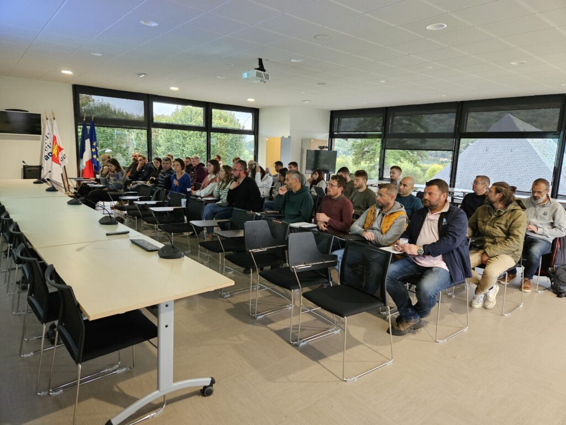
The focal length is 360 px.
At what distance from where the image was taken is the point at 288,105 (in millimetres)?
12031

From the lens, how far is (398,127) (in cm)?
1129

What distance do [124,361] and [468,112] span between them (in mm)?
10062

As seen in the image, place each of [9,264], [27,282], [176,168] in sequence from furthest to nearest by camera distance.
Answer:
[176,168] > [9,264] > [27,282]

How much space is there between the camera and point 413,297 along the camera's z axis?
4250 mm

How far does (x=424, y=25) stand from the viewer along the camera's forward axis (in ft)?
14.4

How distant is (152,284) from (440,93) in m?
8.65

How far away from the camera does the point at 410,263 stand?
350 centimetres

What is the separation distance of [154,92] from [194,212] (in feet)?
21.8

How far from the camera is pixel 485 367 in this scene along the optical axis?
9.37 ft

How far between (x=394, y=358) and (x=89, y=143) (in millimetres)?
9652

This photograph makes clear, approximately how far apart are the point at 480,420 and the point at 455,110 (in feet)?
30.7

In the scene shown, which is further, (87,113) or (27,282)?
(87,113)

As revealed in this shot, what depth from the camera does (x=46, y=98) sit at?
30.4ft

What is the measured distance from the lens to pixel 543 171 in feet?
28.5

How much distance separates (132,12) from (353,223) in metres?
3.65

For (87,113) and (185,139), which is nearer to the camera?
(87,113)

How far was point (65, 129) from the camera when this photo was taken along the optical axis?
9.66m

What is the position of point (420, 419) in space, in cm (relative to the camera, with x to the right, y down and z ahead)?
(86, 129, 228)

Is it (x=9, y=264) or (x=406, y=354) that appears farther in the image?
(x=9, y=264)

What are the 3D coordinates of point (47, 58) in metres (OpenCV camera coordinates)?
(-4.41, -2.88, 6.83)

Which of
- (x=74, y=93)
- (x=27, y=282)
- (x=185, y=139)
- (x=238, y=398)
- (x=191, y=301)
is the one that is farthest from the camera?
(x=185, y=139)

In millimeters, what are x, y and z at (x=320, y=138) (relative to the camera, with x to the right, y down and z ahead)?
(1364, -2658, 13125)
